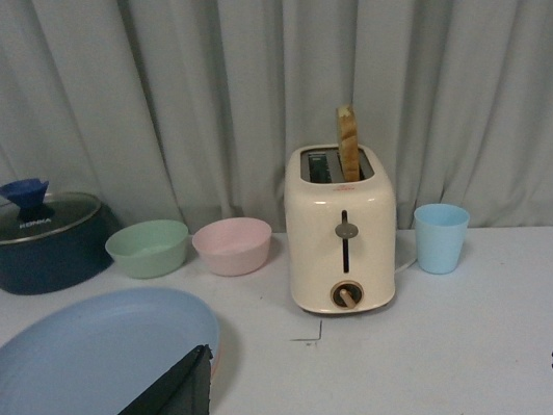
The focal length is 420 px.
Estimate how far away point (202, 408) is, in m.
0.090
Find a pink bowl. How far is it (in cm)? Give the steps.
Pixel: (230, 238)
Opposite edges: (193, 246), (268, 246)
Size in the image = 268 − 193 = 75 px
True size ≈ 11.5 cm
Distance = focal length × true size / size in the image = 420 × 11.5 / 75 = 64.4 cm
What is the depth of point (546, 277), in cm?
60.3
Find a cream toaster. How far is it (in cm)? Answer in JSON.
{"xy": [340, 223], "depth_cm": 45.5}
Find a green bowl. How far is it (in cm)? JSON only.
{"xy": [164, 252], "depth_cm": 60.8}
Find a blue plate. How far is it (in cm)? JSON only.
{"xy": [84, 361], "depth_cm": 46.6}
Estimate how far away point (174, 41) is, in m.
0.557
